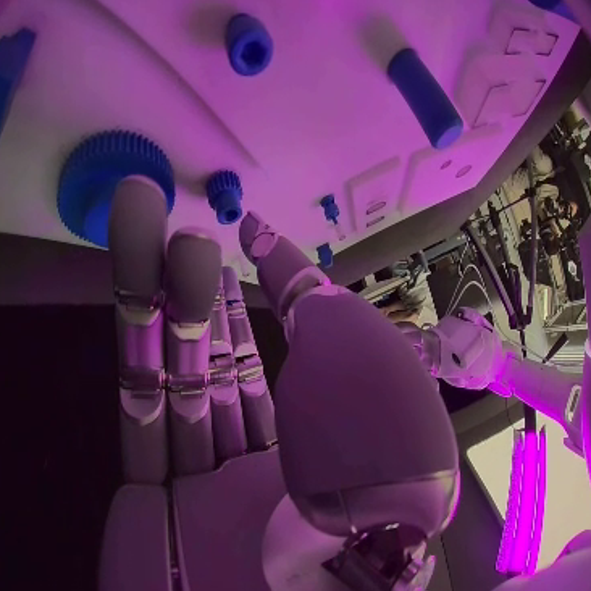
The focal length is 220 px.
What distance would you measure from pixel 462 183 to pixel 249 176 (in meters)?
0.288

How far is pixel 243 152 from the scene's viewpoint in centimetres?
11.1

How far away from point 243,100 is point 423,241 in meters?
0.576

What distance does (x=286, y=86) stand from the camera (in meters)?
0.078

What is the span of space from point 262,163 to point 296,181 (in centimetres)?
4.1

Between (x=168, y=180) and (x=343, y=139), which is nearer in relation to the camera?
(x=168, y=180)

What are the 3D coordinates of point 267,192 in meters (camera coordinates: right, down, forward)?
(-0.020, -0.060, 0.152)

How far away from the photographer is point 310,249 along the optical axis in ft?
0.941

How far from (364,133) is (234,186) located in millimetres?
85

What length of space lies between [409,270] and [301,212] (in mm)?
1653

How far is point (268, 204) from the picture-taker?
0.165 metres

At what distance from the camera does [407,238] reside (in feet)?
1.417

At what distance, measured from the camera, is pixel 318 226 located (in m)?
0.236

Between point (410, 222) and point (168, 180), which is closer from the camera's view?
point (168, 180)

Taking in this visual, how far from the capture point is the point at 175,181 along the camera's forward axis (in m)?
0.106

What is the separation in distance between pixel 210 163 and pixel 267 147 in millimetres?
32

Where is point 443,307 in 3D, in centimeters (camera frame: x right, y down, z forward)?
(103.3, 4.6, 132.9)

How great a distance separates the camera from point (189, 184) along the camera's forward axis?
0.370ft

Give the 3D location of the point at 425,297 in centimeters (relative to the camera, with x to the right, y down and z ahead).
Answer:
(112.4, -0.3, 170.4)

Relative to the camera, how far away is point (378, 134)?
5.13 inches

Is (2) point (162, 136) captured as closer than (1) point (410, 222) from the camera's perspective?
Yes

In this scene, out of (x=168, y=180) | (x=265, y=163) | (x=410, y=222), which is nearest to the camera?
(x=168, y=180)

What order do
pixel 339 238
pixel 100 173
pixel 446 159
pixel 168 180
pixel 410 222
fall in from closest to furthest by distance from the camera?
pixel 100 173, pixel 168 180, pixel 446 159, pixel 339 238, pixel 410 222
